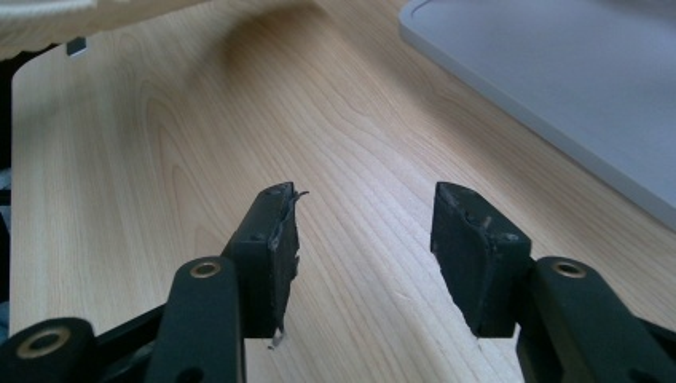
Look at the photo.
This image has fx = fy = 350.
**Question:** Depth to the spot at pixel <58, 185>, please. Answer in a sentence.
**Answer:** From the viewpoint of this photo, the spot at pixel <58, 185> is 10.3 in away.

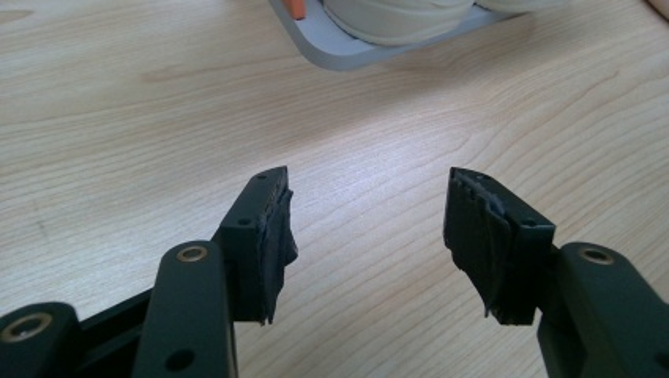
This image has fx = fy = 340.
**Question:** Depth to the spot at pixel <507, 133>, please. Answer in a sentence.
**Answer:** From the viewpoint of this photo, the spot at pixel <507, 133> is 8.2 in away.

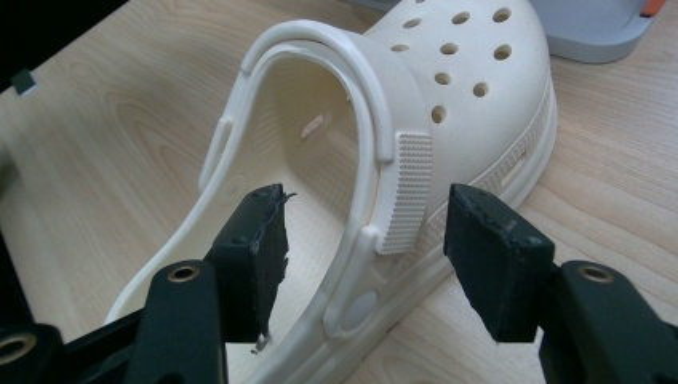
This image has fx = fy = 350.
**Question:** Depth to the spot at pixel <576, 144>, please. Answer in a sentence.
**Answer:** From the viewpoint of this photo, the spot at pixel <576, 144> is 7.1 in away.

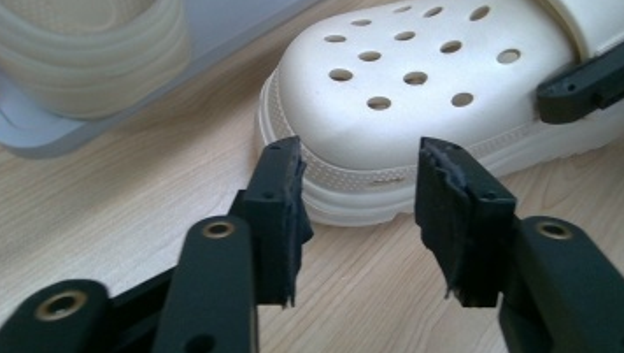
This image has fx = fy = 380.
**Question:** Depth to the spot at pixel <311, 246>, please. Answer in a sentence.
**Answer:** From the viewpoint of this photo, the spot at pixel <311, 246> is 7.6 in away.

